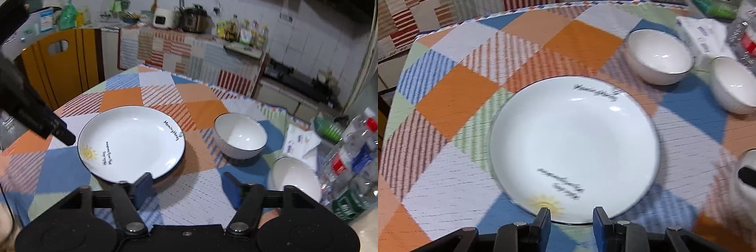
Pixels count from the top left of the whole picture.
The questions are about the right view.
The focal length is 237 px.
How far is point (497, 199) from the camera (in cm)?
29.3
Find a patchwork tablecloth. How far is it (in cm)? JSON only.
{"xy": [585, 37], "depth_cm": 43.6}
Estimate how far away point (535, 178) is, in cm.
27.4
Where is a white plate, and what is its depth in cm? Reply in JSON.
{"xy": [575, 149], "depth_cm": 29.8}
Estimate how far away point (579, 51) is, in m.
0.415
